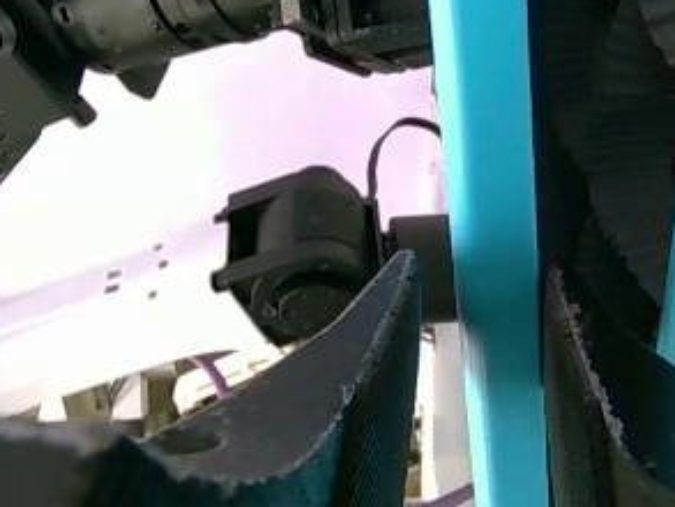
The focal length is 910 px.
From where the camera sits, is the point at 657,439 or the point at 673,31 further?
the point at 673,31

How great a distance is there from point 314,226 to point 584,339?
0.380 metres

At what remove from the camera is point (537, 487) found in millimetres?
151

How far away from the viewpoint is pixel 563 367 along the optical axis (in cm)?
11.0

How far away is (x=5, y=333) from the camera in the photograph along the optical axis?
20.48 inches

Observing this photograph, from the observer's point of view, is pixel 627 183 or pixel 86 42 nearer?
pixel 627 183

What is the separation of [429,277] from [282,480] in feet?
1.403

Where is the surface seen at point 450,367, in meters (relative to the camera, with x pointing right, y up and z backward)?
(0.094, -0.092, -0.741)

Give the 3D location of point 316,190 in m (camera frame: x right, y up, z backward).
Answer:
(-0.010, 0.035, -0.504)

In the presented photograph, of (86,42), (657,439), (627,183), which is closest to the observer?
(657,439)

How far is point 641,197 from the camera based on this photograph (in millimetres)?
239

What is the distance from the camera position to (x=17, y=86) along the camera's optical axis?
1.224ft

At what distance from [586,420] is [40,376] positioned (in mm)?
465

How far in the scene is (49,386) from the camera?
0.519m

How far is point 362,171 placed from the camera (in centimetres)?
83.2

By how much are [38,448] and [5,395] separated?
1.685 feet

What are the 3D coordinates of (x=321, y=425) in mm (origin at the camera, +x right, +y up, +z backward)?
(-1, -15, -85)

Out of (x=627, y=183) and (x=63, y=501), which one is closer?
(x=63, y=501)

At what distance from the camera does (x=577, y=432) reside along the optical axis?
0.304ft

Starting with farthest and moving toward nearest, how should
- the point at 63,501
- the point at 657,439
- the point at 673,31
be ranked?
the point at 673,31
the point at 657,439
the point at 63,501

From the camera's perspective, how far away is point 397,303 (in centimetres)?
12.5

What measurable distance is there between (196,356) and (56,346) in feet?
0.233

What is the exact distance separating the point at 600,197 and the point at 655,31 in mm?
61
